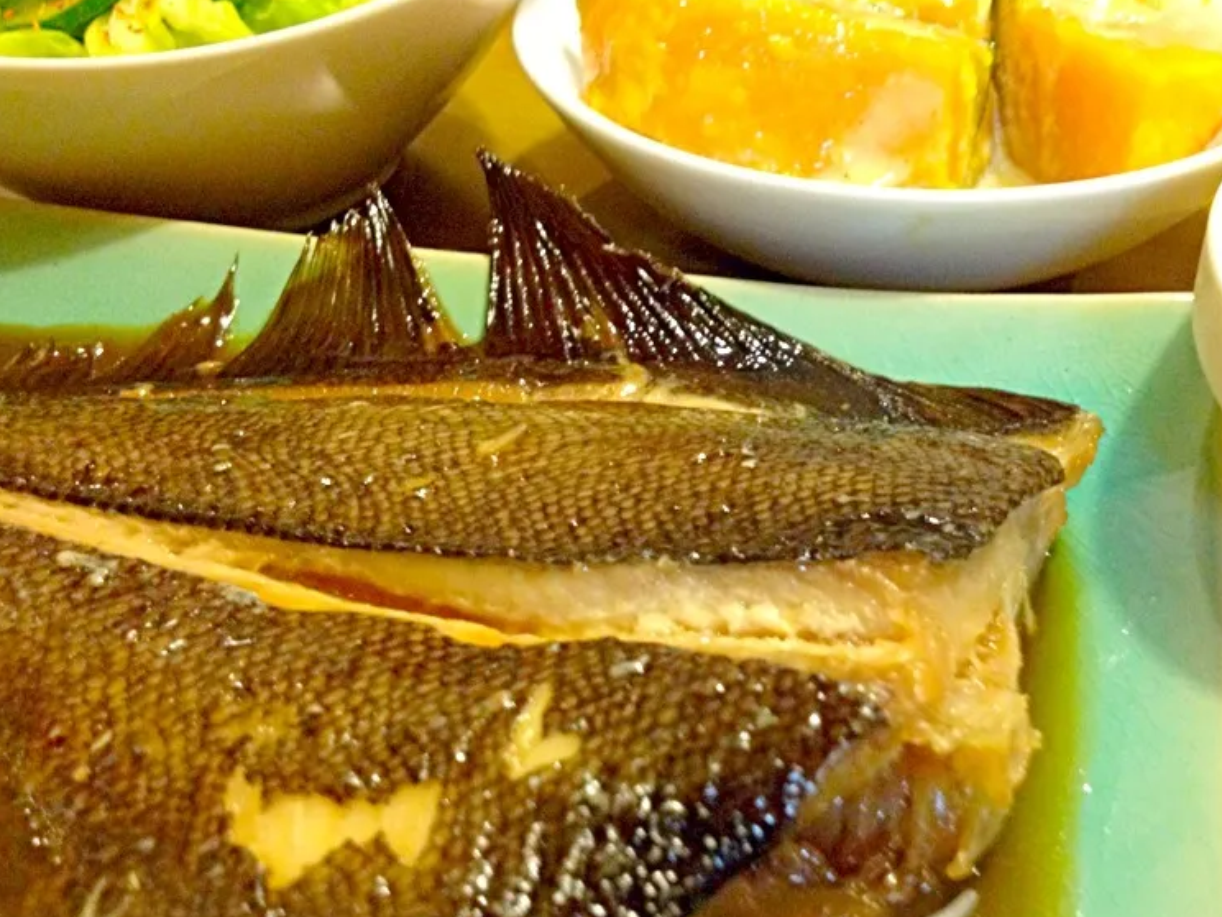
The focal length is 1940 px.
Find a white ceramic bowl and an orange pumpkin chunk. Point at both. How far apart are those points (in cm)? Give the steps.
White ceramic bowl: at (920, 214), depth ≈ 29.4 cm
Orange pumpkin chunk: at (780, 78), depth ≈ 31.2 cm
Difference in the image plane ≈ 3.2 cm
Depth difference = 31.2 - 29.4 = 1.8 cm
Straight-line distance = sqrt(difference in the image plane^2 + depth difference^2) = sqrt(3.2^2 + 1.8^2) = 3.7 cm
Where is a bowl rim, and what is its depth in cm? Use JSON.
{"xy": [938, 199], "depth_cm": 29.2}
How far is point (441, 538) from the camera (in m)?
0.244
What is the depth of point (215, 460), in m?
0.254
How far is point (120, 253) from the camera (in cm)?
31.9
